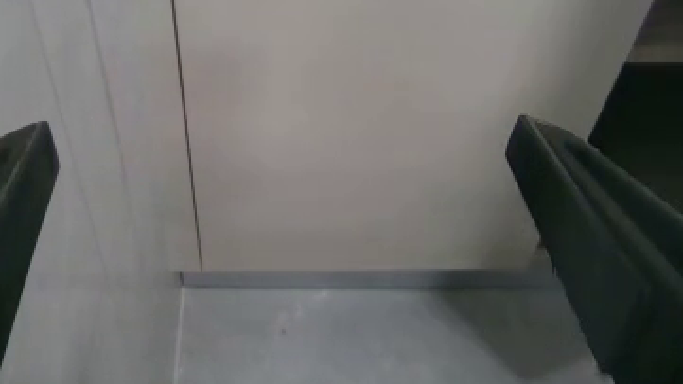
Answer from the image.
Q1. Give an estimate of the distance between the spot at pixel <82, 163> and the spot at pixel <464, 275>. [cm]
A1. 65.5 cm

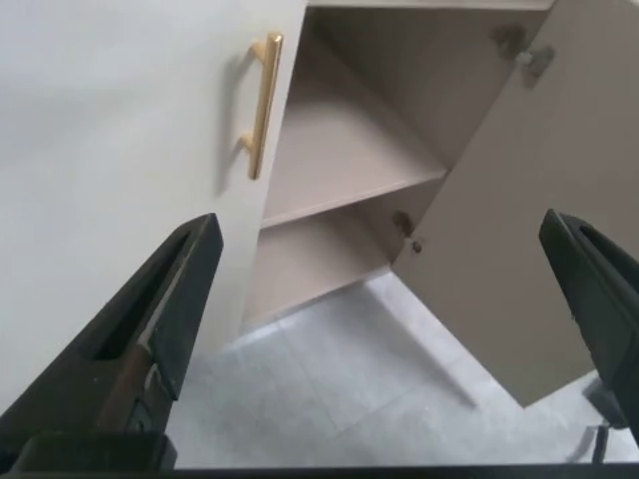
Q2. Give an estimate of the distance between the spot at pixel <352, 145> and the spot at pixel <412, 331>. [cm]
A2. 48.3 cm

